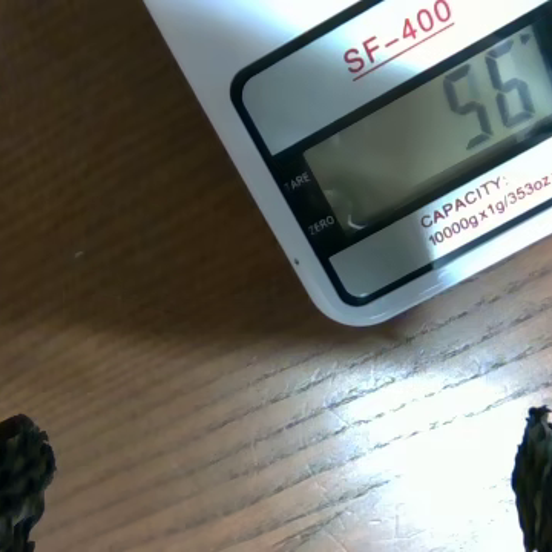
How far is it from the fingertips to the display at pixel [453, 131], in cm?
7.4 cm
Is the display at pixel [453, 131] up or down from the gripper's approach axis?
up
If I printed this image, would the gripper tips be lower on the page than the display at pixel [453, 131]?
yes
